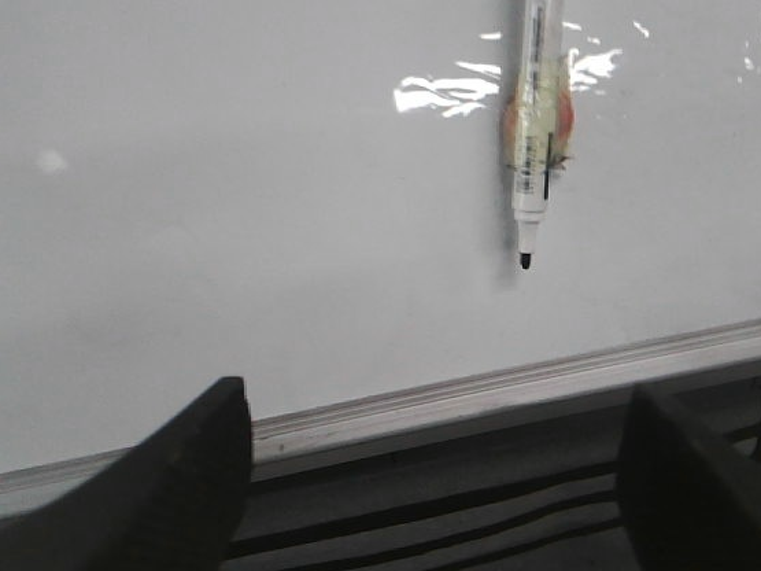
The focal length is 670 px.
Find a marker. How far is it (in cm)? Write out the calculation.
Pixel: (539, 84)
Opposite edges: (515, 98), (558, 102)
Apparent size = sqrt((558 - 515)^2 + (102 - 98)^2) = 43 px
Actual size: about 1.7 cm
Distance = focal length * actual size / apparent size = 670 * 1.7 / 43 = 26.5 cm
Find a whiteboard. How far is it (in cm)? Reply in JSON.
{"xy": [252, 177], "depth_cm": 28.4}
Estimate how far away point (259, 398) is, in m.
0.30
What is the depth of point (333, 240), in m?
0.29
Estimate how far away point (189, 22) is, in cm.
27.3
